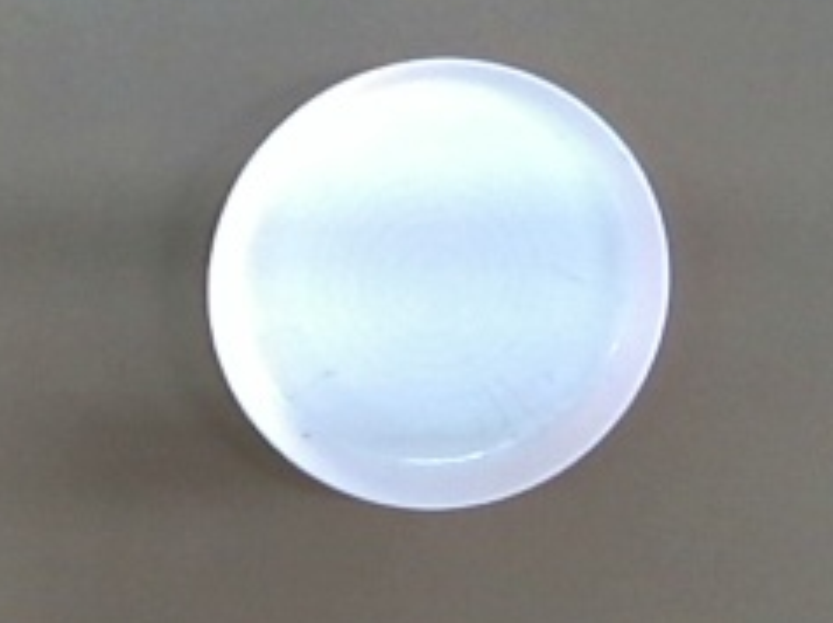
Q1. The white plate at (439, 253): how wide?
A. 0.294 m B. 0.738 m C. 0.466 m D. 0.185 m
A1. D.

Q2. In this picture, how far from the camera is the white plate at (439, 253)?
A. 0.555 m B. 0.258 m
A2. A.

